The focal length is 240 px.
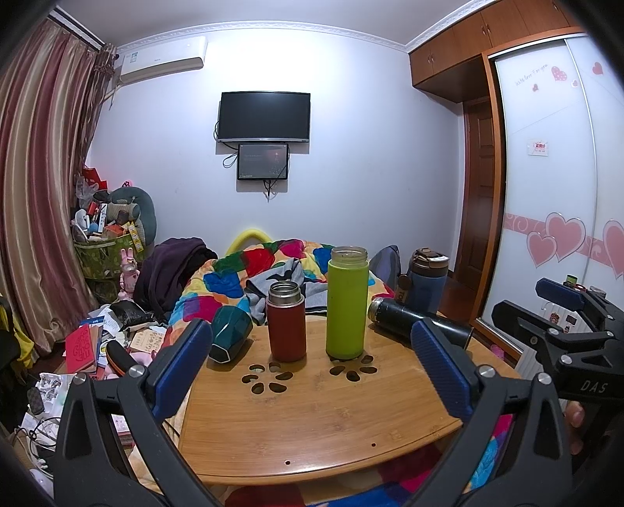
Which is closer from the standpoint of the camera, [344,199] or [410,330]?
[410,330]

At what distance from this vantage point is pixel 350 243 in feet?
7.182

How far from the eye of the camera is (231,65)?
1530 mm

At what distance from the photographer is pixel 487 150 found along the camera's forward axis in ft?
5.807

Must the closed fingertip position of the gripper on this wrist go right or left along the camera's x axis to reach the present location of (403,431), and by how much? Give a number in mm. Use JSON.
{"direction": "right", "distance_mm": 111}

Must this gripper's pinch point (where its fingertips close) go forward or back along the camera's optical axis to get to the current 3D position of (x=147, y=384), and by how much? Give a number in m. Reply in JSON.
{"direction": "back", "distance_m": 0.070}

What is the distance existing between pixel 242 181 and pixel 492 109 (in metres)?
2.001

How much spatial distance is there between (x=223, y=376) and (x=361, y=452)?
0.769 feet

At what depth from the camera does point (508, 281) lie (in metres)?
1.166

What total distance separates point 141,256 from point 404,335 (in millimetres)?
1947

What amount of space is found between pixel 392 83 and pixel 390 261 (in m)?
1.758

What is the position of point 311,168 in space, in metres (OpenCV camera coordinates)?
(-0.011, -0.709, 1.936)

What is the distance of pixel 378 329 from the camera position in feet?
1.506

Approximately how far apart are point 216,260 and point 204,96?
1.573 m

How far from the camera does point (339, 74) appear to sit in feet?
5.677

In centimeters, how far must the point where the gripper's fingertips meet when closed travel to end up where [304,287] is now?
77.9

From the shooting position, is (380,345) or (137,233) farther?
(137,233)

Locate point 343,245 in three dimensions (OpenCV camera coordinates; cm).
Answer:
(27.7, -6.8, 217.8)

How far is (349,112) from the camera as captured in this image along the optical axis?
1.855m

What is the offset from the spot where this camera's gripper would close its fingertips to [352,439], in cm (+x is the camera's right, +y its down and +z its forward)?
(4.7, 18.6, 8.5)

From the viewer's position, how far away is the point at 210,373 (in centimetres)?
32.3

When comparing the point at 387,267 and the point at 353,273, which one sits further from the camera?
the point at 387,267

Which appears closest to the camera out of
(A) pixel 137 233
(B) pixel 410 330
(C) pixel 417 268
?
(B) pixel 410 330

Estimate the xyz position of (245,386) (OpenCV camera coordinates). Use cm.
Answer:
(-10.0, 19.9, 30.6)

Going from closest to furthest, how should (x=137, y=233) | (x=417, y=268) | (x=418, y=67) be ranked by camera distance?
(x=417, y=268), (x=137, y=233), (x=418, y=67)

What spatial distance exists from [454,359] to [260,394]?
300mm

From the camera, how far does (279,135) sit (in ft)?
5.755
